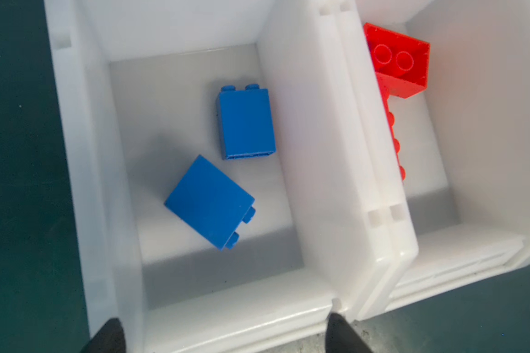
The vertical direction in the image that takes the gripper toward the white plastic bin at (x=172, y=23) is up.
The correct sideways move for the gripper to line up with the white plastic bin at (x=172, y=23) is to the left.
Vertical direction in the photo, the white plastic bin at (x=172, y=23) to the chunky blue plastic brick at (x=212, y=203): down.
